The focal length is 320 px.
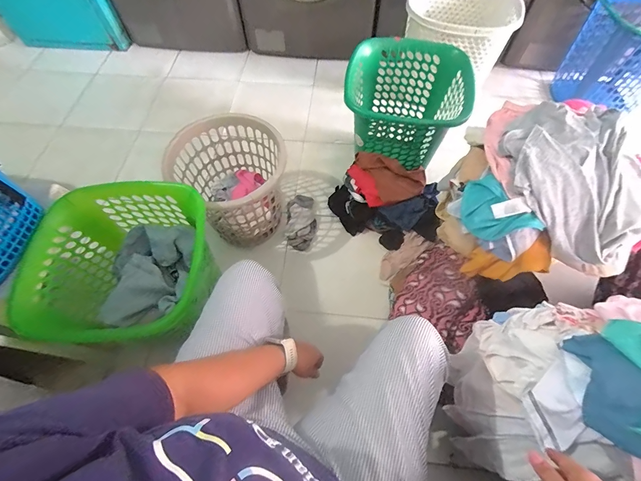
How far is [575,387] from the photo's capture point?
54.4cm

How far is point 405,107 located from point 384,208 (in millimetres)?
449

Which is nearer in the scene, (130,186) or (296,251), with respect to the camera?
(130,186)

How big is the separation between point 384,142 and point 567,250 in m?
0.637

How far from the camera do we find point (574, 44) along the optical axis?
1.414m

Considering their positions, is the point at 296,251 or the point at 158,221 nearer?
the point at 158,221

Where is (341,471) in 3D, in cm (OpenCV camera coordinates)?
(2.9, 32.0, 43.9)

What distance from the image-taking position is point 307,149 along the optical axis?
143.9 cm

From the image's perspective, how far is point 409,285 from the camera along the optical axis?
1059 mm

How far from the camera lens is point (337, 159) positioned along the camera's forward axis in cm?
138.7

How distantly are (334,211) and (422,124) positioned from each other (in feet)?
1.413

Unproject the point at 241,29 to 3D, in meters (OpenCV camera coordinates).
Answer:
(-0.439, -1.175, 1.763)

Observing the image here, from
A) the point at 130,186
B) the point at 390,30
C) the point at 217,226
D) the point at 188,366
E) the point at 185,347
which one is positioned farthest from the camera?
the point at 390,30

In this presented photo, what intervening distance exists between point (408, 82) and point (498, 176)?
69.7cm

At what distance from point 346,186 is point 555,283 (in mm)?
762

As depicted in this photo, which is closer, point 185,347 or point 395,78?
point 185,347

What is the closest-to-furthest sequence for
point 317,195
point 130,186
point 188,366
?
point 188,366
point 130,186
point 317,195

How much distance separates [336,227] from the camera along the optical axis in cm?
124.9

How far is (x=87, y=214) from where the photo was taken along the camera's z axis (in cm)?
83.8

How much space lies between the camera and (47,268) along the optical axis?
756 mm

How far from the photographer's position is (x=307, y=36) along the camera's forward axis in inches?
64.82

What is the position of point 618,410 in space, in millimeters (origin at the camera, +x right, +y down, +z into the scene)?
(455, 260, 483)

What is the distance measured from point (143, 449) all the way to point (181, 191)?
699 mm
